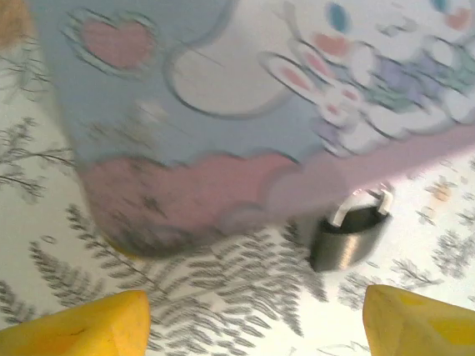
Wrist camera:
depth at the padlock near [347, 239]: 0.14 metres
lateral gap to the padlock near [347, 239]: Right by 0.04 metres
